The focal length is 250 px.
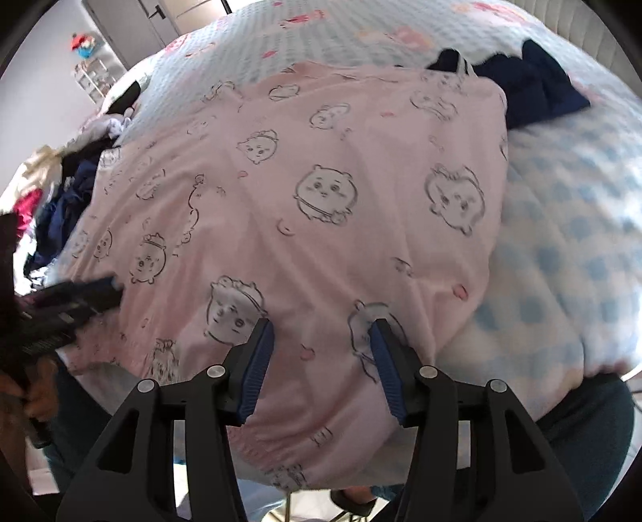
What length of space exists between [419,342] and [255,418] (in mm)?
98

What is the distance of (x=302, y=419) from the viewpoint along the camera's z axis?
11.3cm

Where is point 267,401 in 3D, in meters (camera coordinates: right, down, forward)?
(-0.028, 0.077, 0.118)

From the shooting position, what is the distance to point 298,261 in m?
0.141

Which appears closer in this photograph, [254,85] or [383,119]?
[383,119]

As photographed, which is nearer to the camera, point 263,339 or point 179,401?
point 179,401

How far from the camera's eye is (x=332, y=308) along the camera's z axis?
0.420 feet

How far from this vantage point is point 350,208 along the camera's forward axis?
0.147 m

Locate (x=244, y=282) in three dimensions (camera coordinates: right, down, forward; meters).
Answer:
(-0.044, 0.013, 0.145)

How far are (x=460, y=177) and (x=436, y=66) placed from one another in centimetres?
18.1

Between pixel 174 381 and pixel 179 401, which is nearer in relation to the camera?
pixel 179 401

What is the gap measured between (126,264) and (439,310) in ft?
0.845

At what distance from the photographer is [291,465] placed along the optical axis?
4.10 inches

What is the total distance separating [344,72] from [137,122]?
507 mm

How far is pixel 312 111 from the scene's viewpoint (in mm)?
207

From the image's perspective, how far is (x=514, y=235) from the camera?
111 millimetres

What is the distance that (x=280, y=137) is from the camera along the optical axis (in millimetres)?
198

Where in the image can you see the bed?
(570, 225)
